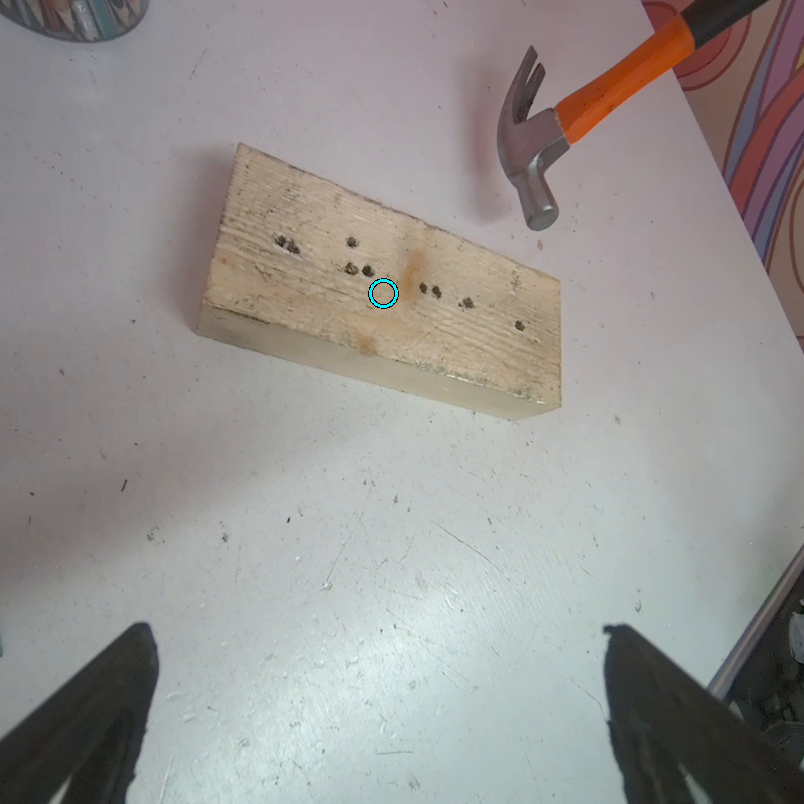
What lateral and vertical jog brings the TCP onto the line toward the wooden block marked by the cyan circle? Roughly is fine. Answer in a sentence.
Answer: The offset is 0cm right and 3cm up.
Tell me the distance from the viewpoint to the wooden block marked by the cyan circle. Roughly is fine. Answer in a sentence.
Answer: That's 23cm.
